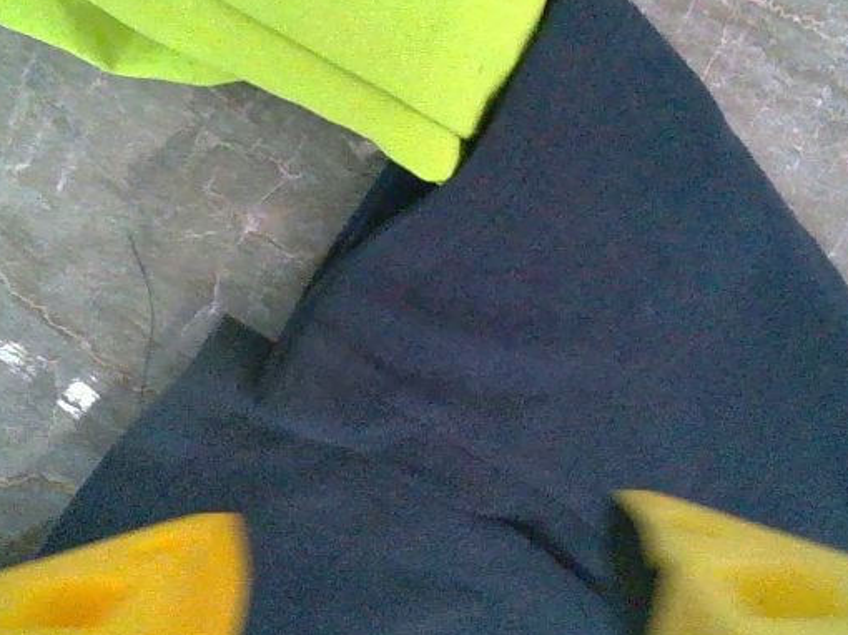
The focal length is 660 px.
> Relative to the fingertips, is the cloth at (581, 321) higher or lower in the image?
higher
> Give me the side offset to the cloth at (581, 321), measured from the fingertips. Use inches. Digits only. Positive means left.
-1.7
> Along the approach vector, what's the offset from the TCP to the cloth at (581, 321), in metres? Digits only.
0.086
